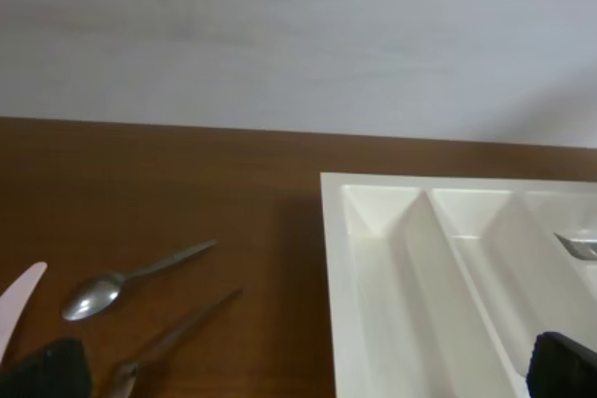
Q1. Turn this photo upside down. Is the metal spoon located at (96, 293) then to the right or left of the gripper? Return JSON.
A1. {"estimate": "right"}

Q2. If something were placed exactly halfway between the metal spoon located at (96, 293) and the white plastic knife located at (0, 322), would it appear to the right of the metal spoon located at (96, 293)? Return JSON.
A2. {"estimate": "no"}

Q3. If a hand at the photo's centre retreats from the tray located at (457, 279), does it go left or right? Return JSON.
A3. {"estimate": "left"}

